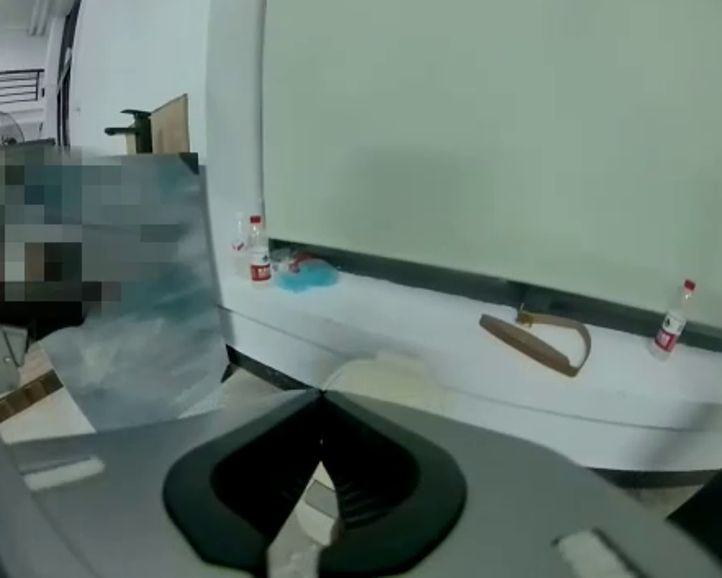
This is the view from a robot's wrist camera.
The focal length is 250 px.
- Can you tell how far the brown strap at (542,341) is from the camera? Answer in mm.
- 529 millimetres.
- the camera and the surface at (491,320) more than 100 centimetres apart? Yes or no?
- No.
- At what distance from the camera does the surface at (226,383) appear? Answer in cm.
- Its depth is about 82.7 centimetres.
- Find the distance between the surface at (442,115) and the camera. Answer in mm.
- I'd say 514 millimetres.
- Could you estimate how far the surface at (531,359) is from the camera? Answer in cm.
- 50.9 centimetres.
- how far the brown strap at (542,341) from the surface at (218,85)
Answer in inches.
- That's roughly 42.8 inches.
